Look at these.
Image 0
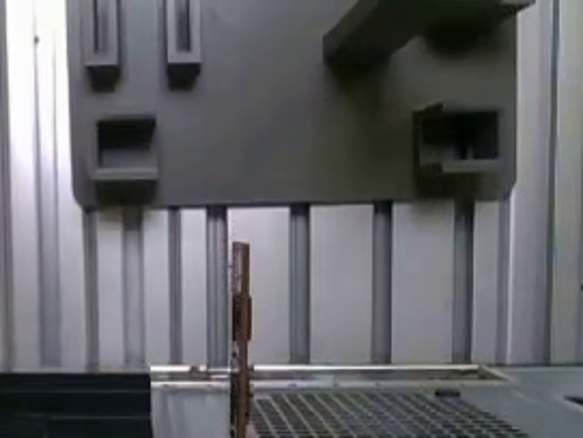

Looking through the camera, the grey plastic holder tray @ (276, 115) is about 40.0 centimeters away.
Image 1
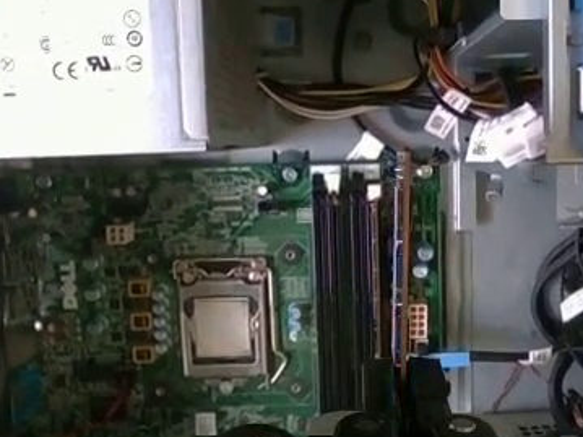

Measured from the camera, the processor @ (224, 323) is 35.4 centimeters away.
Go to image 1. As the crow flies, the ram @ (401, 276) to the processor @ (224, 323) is 9.9 centimeters.
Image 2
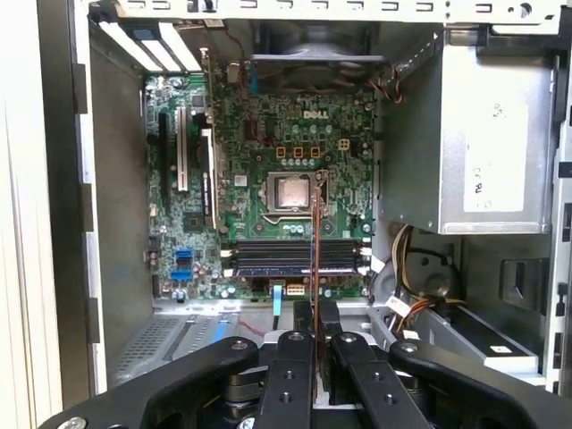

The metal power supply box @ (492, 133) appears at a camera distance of 24.4 centimeters.
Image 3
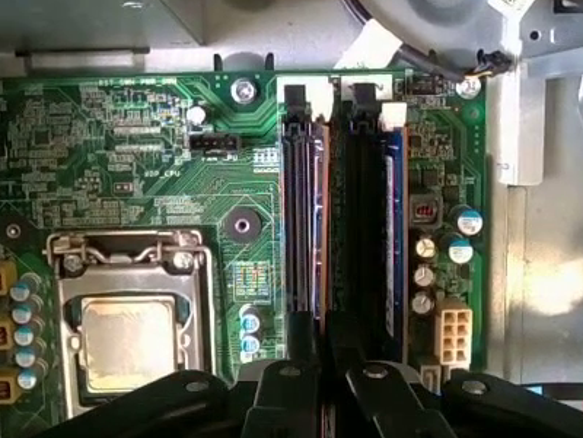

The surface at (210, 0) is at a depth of 18.3 centimeters.
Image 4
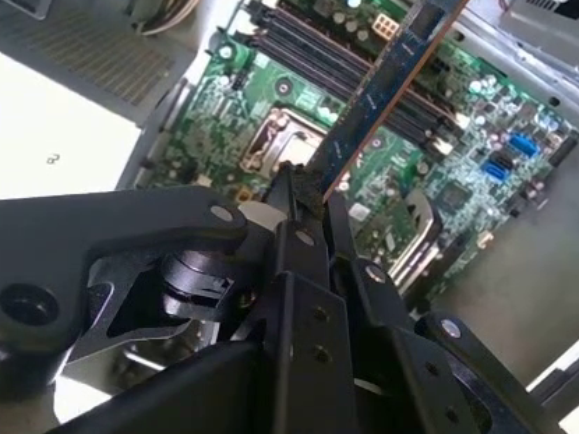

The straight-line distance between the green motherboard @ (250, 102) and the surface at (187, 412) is 32.0 centimeters.
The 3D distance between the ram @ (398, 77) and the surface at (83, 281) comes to 10.5 centimeters.
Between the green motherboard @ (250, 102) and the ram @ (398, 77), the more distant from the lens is the green motherboard.
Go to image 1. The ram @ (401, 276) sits 33.7 centimeters from the camera.
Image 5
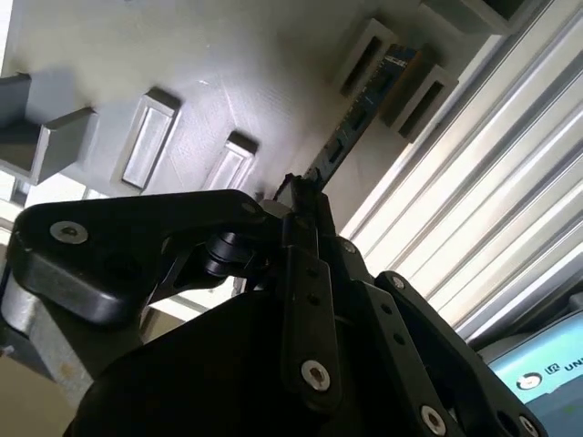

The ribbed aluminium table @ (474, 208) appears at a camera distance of 23.1 centimeters.
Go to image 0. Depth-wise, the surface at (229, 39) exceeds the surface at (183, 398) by 7.3 centimeters.
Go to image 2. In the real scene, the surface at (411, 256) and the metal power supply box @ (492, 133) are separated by 19.1 centimeters, point to point.
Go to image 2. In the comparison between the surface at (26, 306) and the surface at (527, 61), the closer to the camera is the surface at (527, 61).
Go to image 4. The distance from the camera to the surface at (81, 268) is 7.7 centimeters.
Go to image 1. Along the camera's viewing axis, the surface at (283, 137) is 35.3 centimeters out.
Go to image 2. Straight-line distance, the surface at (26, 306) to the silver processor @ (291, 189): 33.6 centimeters.
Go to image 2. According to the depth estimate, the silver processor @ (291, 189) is 38.1 centimeters from the camera.
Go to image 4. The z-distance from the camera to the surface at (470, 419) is 8.2 centimeters.
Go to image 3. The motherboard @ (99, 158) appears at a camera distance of 18.3 centimeters.
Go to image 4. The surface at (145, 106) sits 25.3 centimeters from the camera.
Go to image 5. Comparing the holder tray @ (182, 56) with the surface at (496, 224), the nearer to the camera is the holder tray @ (182, 56).
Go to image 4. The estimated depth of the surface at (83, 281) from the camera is 7.5 centimeters.
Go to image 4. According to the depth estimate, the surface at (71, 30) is 28.3 centimeters from the camera.
